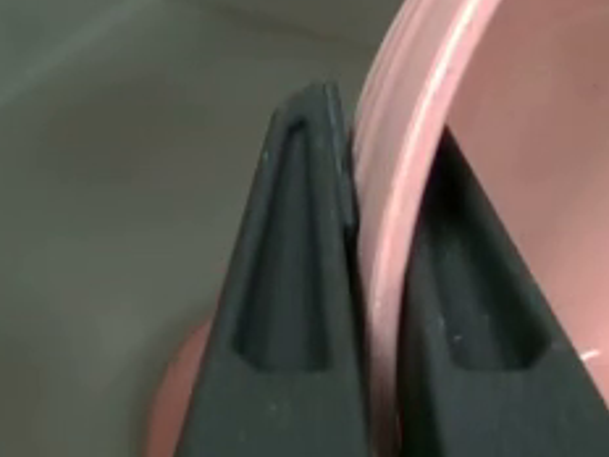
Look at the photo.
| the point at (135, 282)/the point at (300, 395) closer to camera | The point at (300, 395). |
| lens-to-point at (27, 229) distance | 54.6 cm. |
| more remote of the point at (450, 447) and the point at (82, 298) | The point at (82, 298). |
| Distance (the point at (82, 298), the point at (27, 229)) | 8.5 cm. |
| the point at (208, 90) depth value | 61.9 cm. |
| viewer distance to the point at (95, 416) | 42.9 cm. |
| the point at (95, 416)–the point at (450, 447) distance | 38.4 cm. |
